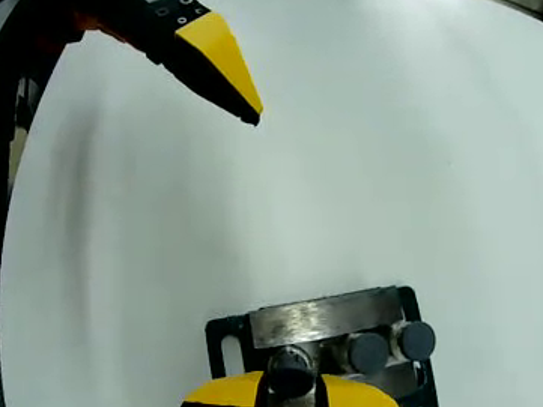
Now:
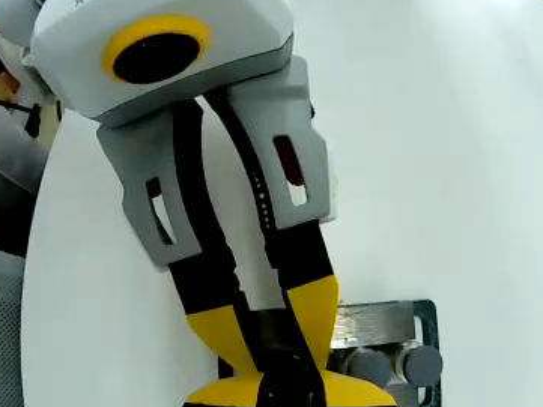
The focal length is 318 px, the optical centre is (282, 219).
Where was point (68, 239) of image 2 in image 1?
[38, 264]
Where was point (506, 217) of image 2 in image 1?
[467, 201]
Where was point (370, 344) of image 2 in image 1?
[362, 329]
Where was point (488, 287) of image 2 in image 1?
[460, 268]
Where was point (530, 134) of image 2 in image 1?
[481, 124]
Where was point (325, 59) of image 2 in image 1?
[281, 68]
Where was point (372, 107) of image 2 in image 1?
[329, 111]
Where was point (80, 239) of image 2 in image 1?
[51, 262]
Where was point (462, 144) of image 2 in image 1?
[418, 139]
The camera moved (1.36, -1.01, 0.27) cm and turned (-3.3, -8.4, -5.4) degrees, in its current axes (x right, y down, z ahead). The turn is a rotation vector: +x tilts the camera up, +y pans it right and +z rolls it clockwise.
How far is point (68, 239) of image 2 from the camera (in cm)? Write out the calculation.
Same point in image 1: (38, 264)
Lens distortion: too large to triangulate
Estimated depth ≈ 21.8 cm
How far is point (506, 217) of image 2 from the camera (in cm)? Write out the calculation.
Same point in image 1: (467, 201)
Lens distortion: too large to triangulate
Estimated depth ≈ 20.9 cm
